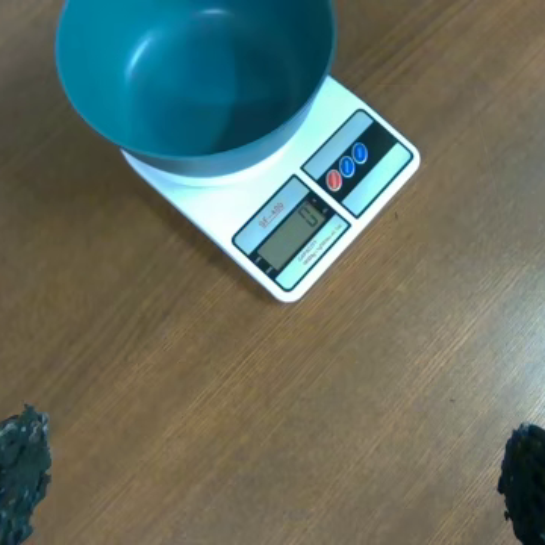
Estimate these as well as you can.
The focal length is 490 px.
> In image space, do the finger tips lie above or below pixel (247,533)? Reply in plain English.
In the photo, the finger tips are above pixel (247,533).
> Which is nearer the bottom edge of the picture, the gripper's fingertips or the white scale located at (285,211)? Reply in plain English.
The gripper's fingertips are nearer the bottom of the picture than the white scale located at (285,211).
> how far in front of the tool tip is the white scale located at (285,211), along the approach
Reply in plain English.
The forward offset of the white scale located at (285,211) from the gripper's fingertips along the gripper's axis is 26.3 cm.
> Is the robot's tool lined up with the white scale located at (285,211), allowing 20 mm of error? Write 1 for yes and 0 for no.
0
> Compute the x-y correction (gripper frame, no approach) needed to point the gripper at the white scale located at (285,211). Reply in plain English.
The alignment correction needed for the white scale located at (285,211) in the end effector's frame is 0.1 cm right and 4.2 cm down.
